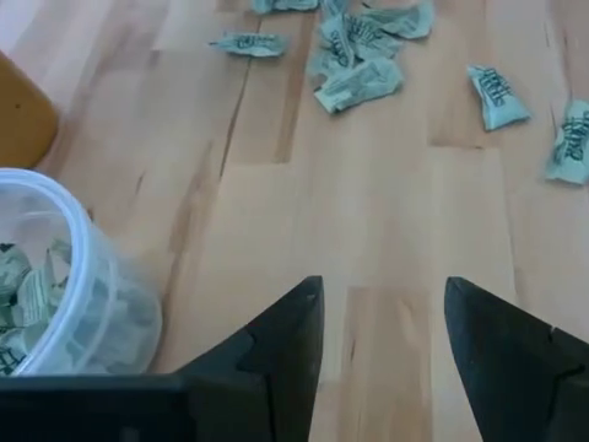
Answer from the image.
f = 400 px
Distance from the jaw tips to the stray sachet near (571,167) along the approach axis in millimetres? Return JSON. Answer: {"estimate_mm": 129}
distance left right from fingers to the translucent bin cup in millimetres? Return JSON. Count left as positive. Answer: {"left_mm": 162}
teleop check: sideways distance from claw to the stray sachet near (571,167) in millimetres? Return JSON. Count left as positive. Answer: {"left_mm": -117}
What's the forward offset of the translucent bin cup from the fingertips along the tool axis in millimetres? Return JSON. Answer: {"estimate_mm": 73}
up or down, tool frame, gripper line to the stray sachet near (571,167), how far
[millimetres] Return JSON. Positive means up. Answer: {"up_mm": 9}
